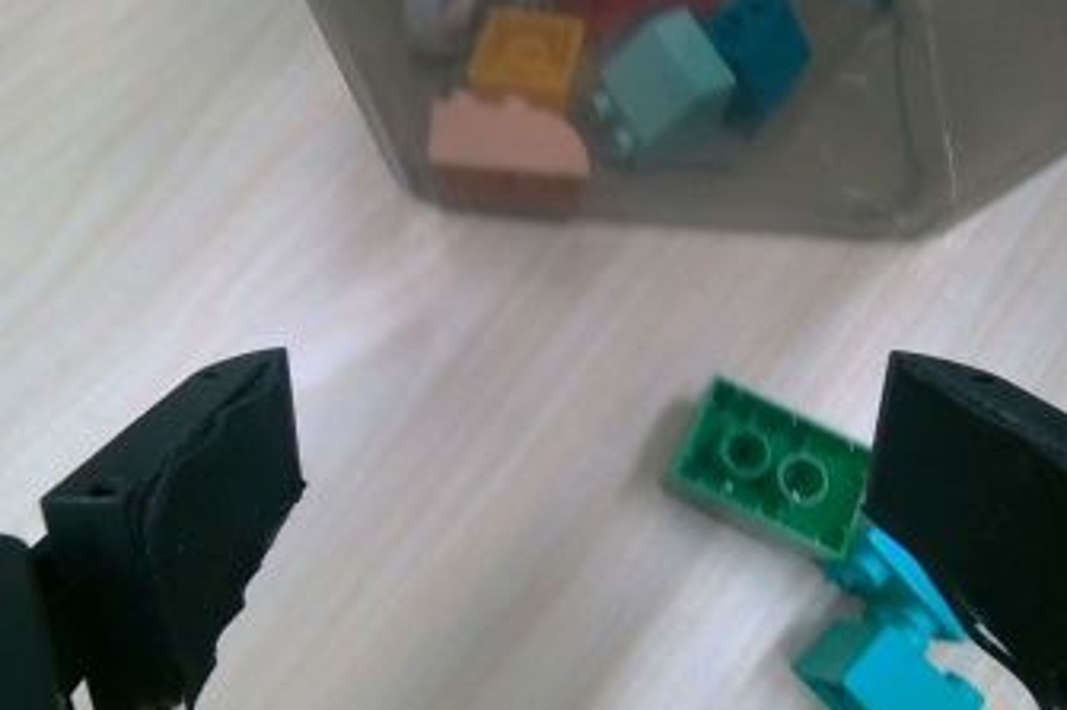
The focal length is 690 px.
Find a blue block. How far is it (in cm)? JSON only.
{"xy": [753, 30], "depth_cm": 13.5}
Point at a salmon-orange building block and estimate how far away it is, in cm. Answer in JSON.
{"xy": [504, 151], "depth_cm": 19.1}
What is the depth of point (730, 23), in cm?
13.4
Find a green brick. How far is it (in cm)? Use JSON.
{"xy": [769, 469], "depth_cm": 19.2}
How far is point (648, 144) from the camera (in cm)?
18.1
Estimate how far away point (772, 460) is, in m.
0.193
